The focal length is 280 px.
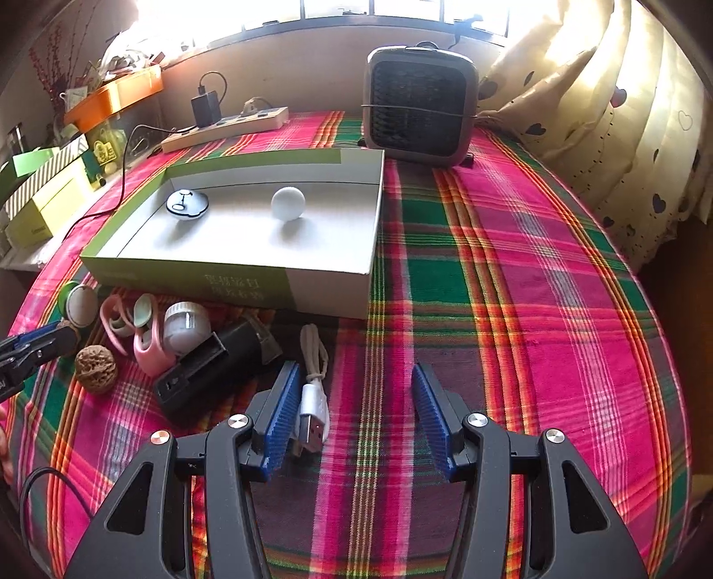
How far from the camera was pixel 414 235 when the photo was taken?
190 millimetres

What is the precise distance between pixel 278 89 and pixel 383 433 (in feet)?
2.08

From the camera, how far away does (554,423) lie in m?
0.10

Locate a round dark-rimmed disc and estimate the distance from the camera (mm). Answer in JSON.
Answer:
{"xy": [187, 204], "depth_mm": 200}

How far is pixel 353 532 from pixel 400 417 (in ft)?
0.18

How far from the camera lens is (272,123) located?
367mm

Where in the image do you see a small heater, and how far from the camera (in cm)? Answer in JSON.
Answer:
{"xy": [419, 105], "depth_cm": 21.3}

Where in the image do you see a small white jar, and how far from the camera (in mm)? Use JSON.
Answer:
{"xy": [186, 328], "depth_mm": 115}

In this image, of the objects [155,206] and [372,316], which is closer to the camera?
[372,316]

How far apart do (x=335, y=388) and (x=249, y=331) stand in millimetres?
47

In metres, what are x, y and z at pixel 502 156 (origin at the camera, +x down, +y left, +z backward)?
(-0.208, -0.216, -0.319)

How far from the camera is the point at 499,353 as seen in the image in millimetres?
131

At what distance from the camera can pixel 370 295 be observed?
156 mm

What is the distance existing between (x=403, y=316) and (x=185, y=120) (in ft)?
2.36

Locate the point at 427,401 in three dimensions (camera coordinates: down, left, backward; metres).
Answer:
(0.038, -0.027, -0.094)

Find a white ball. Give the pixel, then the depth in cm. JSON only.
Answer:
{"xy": [288, 203], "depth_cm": 18.7}

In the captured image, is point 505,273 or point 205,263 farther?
point 505,273

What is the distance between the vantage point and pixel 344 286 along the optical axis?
0.12 metres

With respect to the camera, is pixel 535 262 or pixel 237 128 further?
pixel 237 128

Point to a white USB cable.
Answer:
[314,401]

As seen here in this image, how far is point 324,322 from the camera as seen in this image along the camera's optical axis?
0.15m

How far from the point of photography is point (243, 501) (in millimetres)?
47

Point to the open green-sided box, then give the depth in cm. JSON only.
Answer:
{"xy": [330, 290], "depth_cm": 12.8}
